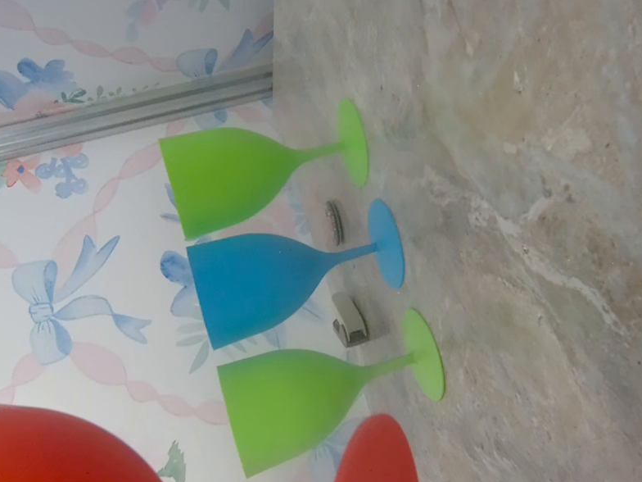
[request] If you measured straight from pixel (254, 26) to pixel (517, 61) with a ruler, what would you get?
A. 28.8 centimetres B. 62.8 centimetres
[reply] B
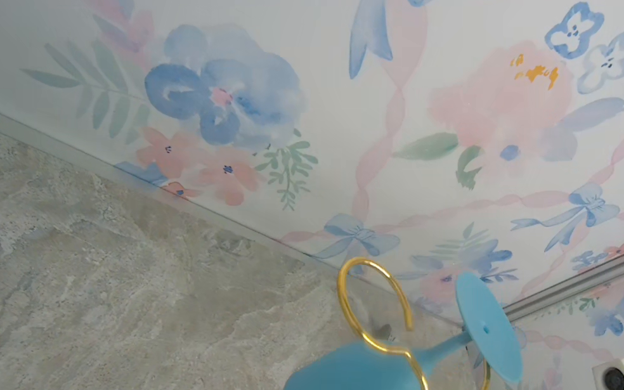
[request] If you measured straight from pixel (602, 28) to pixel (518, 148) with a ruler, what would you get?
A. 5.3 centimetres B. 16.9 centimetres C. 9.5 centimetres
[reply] B
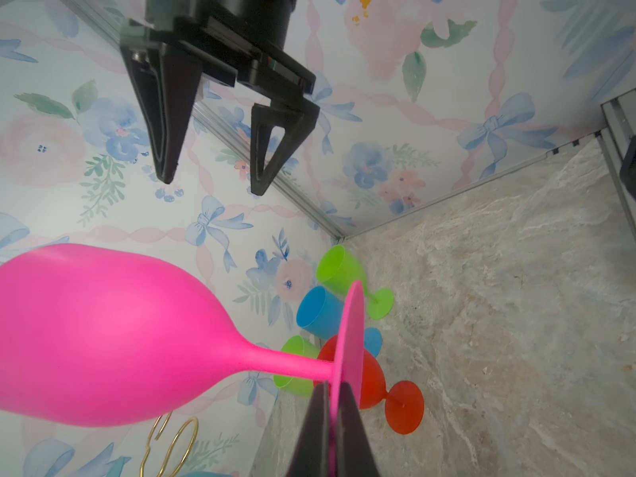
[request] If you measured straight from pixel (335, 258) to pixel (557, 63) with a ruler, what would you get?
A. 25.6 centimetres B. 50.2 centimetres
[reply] B
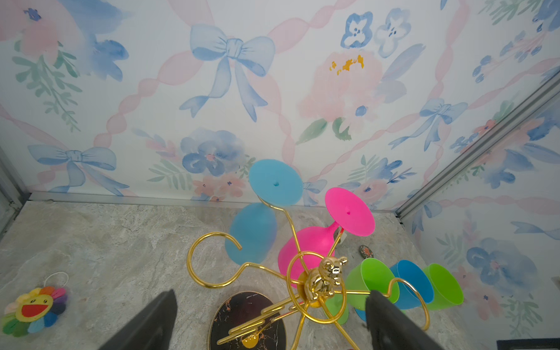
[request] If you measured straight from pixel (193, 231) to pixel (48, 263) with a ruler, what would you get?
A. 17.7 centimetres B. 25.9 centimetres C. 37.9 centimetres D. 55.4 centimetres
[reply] B
